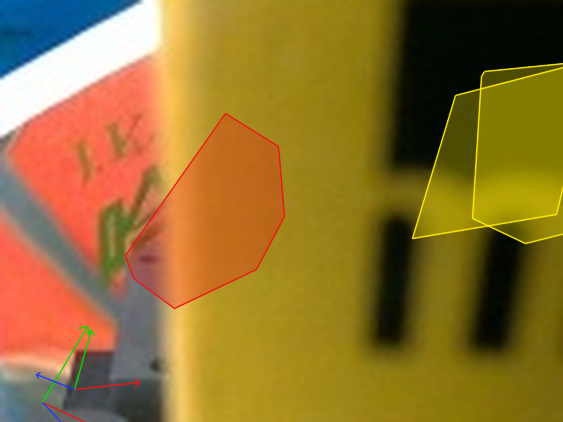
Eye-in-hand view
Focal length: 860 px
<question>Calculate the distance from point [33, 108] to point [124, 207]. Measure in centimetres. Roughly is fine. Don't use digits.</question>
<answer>three centimetres</answer>
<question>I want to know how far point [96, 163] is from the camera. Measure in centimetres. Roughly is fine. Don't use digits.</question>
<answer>sixteen centimetres</answer>
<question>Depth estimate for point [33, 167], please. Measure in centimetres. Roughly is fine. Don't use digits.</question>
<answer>fifteen centimetres</answer>
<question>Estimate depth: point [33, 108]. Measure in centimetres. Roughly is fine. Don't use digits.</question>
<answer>fifteen centimetres</answer>
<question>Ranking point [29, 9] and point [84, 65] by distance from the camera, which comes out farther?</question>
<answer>point [29, 9]</answer>
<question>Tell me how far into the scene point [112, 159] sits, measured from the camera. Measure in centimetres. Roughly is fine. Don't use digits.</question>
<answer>seventeen centimetres</answer>
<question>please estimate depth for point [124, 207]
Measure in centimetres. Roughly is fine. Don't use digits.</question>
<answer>seventeen centimetres</answer>
